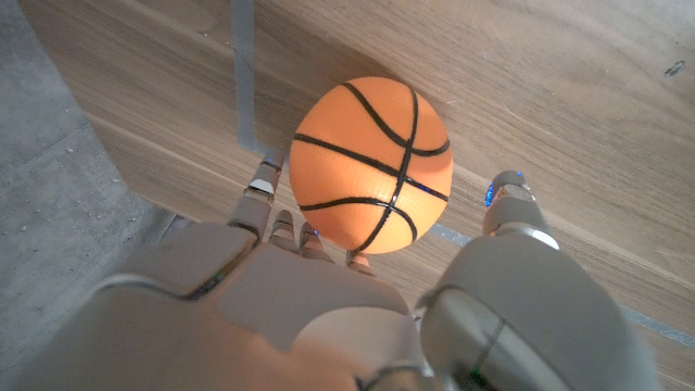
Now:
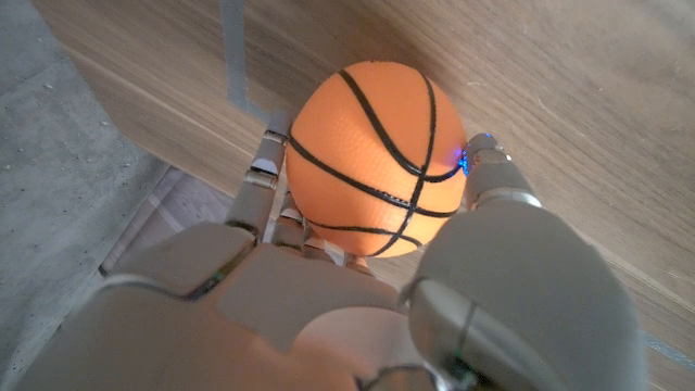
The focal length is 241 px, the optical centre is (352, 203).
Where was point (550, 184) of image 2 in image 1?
[532, 180]
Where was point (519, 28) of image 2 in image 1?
[480, 55]
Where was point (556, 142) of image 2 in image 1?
[529, 142]
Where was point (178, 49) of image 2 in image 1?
[194, 104]
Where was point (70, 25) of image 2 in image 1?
[96, 96]
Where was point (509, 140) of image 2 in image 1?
[490, 146]
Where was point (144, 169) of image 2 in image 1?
[149, 223]
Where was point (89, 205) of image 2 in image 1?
[95, 262]
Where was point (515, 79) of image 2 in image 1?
[484, 94]
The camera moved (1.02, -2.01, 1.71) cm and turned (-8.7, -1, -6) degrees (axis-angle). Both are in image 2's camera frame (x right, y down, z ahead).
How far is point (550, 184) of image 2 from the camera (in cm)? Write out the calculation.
Same point in image 1: (532, 180)
Lens distortion: small
With the camera's turn undone = (532, 180) rotated by (8.7, 1, 6) degrees = (546, 162)
Parallax in y = 162 - 184 = -22 px
Pixels from centre = 162 - 203 = -41 px
Depth = (focal length * move down - pixels from centre * move ahead) / parallax = (241 * (-2.01) - (-41) * 1.71) / (-22) = (-484.41 - (-70.11)) / (-22) = -414.3 / (-22) = 18.8 cm
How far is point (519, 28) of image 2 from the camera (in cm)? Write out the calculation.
Same point in image 1: (480, 55)
Lens distortion: small, but non-square pixels can throw off triangulation
Depth ≈ 12.9 cm
